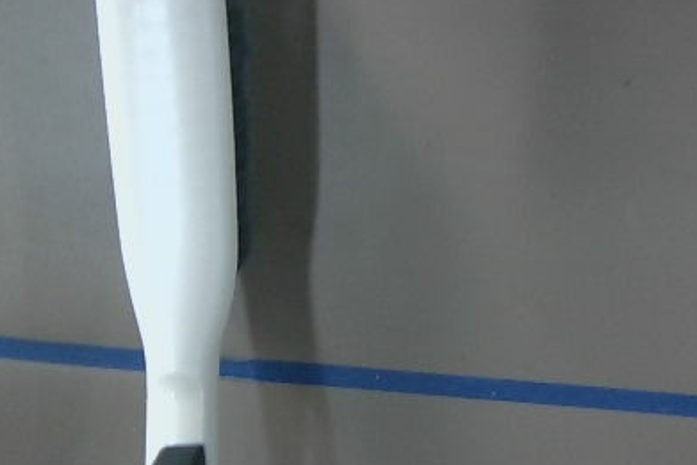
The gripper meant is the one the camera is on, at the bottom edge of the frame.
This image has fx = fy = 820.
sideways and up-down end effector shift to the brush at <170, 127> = Left: 8 cm, then up: 6 cm.
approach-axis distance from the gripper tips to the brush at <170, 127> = 10 cm.
